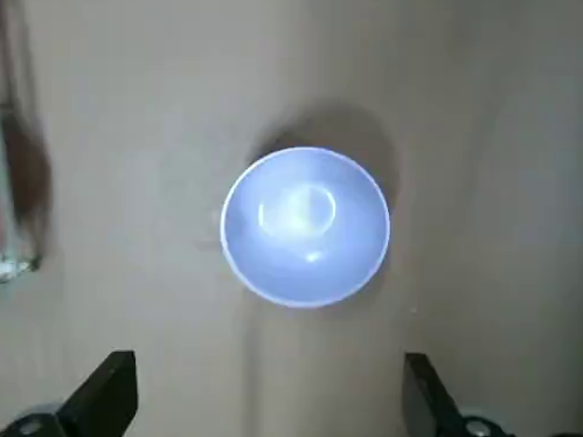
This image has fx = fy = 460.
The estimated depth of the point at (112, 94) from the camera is 15.0 in.
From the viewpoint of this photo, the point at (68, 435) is 4.1 in away.
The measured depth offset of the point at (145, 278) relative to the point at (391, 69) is 2.6 in.
